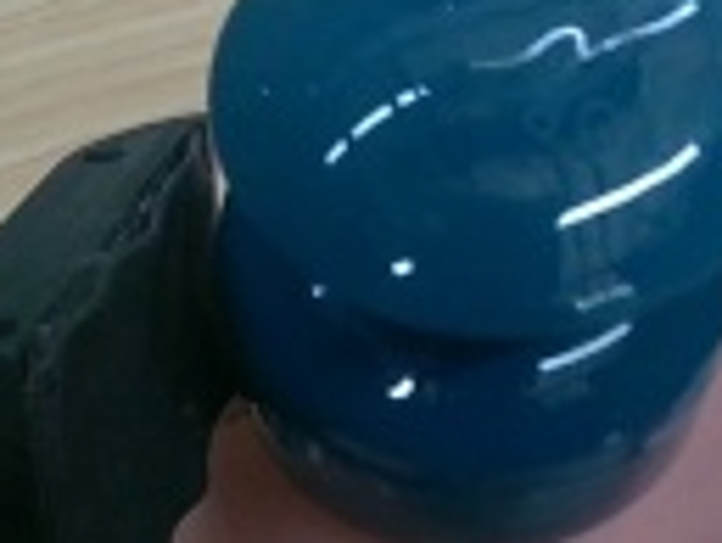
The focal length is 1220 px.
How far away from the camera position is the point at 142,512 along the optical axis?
3.18 inches

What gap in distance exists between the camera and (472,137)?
0.204ft

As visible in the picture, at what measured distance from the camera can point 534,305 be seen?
6.4cm

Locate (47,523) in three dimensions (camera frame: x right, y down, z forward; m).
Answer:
(-0.017, 0.014, 0.071)

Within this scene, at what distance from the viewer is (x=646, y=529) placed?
0.100 m

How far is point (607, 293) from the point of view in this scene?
6.4 cm

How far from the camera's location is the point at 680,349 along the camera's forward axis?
0.071 meters

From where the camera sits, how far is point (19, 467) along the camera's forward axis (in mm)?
70

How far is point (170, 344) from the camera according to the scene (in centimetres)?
8.5

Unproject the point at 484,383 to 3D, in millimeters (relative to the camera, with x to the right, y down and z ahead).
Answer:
(7, 6, 69)

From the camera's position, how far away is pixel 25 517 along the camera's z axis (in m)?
0.071

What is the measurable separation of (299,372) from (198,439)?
0.052 feet

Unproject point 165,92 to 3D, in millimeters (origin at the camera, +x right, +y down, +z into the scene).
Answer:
(-40, -38, 256)
